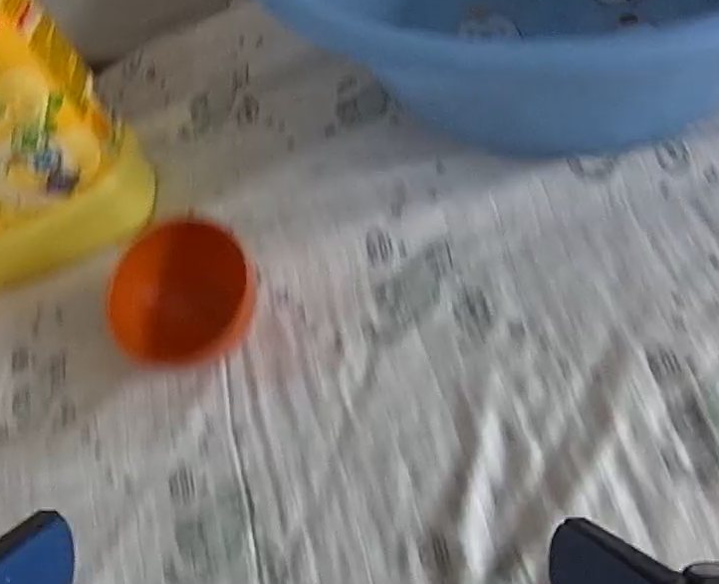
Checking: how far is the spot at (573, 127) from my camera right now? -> About 28.8 cm.
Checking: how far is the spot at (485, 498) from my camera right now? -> About 24.3 cm.
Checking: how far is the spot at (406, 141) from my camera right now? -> About 34.8 cm.
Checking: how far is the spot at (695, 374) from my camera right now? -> About 24.4 cm.
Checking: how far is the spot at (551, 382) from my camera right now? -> About 26.2 cm.
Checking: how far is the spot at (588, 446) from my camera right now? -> About 24.2 cm.
